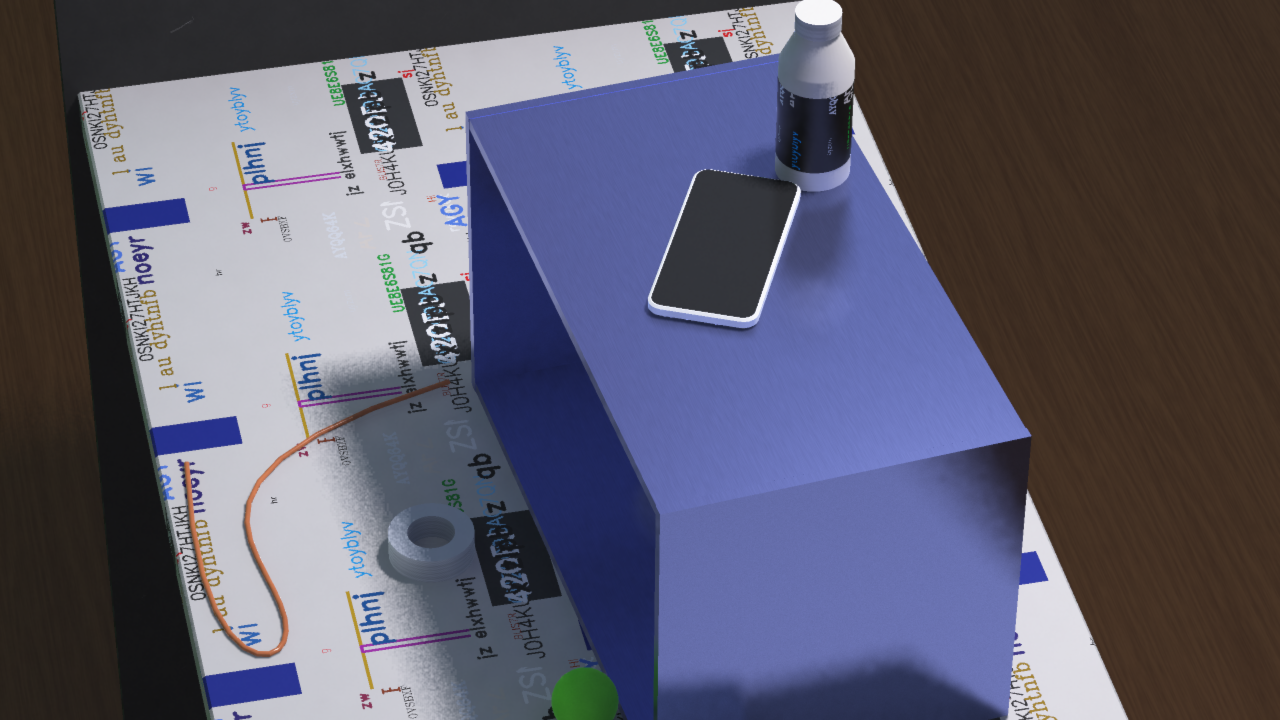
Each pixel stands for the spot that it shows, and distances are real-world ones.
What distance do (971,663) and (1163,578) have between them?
4.071 ft

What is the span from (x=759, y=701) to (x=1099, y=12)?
205.3 cm

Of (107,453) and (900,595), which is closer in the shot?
(900,595)

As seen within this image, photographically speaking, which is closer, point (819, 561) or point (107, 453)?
point (819, 561)

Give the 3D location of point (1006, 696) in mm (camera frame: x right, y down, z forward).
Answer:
(235, 215, 2825)

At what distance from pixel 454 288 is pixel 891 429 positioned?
564 millimetres

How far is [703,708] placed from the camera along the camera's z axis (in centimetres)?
274.4

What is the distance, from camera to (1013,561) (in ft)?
9.015

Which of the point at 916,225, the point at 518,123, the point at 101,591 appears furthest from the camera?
the point at 916,225

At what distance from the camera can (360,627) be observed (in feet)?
9.499

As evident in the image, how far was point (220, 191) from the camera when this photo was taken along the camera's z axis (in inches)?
127.95

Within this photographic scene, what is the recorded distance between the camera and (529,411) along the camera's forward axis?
3.050 metres

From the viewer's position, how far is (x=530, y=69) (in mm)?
3368

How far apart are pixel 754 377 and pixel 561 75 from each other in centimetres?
69.0

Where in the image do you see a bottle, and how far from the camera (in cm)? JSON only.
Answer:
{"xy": [815, 100], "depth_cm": 282.0}

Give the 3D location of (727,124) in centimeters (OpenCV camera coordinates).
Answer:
(5.8, -15.6, 292.3)

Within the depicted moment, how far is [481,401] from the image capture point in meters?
3.066

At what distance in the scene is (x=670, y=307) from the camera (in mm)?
2764
